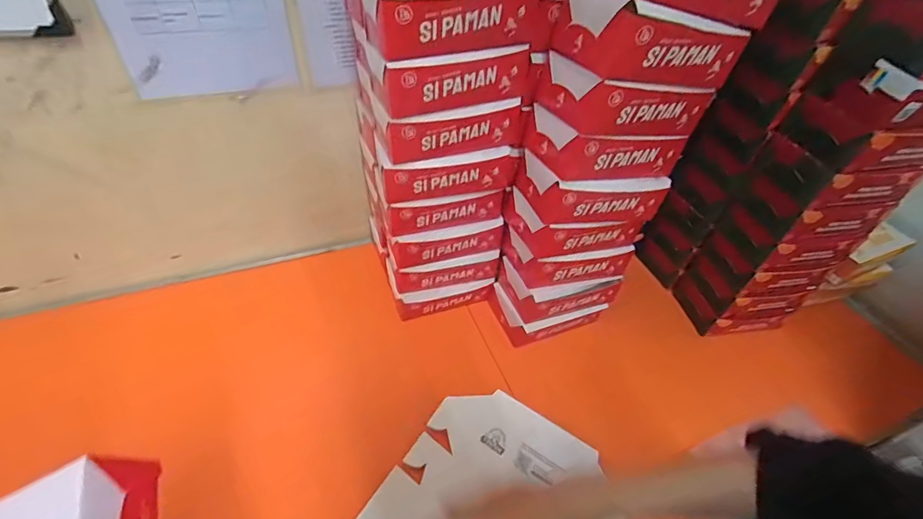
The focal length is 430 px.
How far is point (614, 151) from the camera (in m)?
0.531
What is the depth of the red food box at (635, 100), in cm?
52.3
